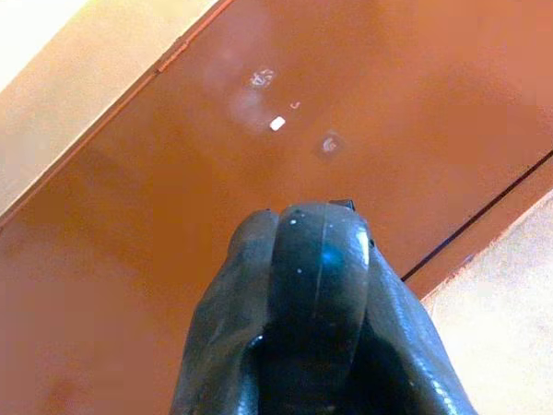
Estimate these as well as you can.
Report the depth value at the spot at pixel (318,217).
~64 millimetres
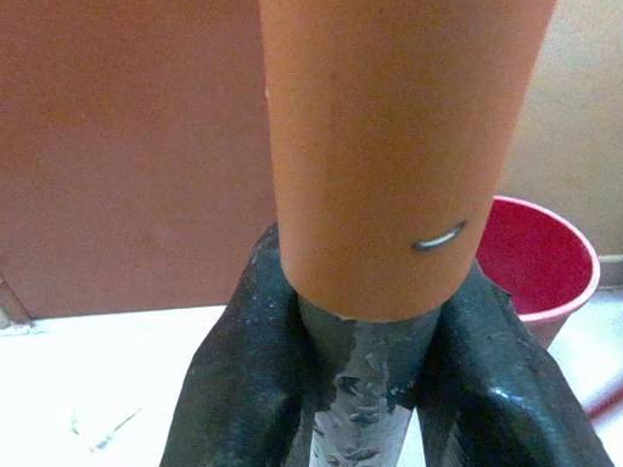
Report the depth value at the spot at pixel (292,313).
~67 millimetres
